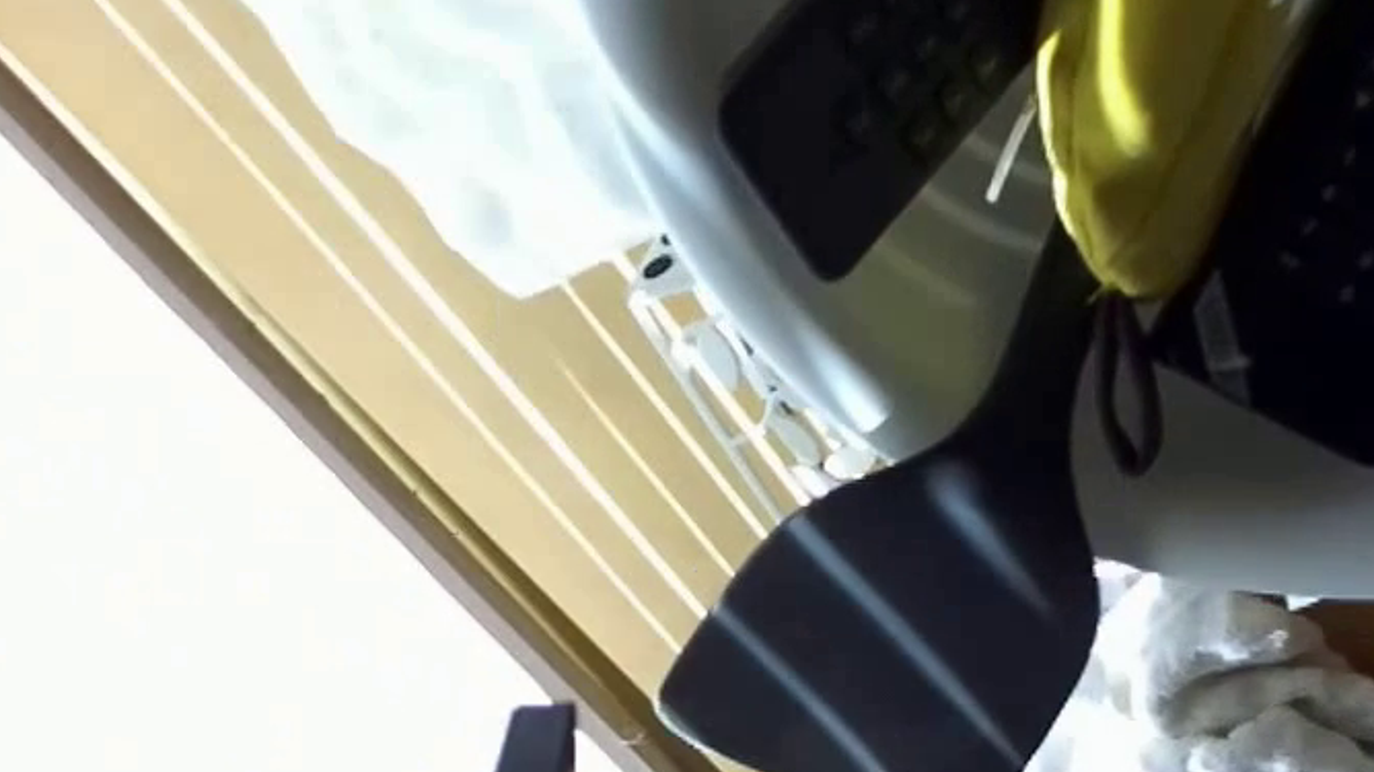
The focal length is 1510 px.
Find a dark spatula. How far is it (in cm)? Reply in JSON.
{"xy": [875, 672], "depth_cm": 33.9}
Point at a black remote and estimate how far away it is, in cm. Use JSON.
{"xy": [893, 48], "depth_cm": 27.4}
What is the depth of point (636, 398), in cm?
56.4
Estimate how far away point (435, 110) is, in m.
0.48
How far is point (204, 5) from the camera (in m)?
0.49
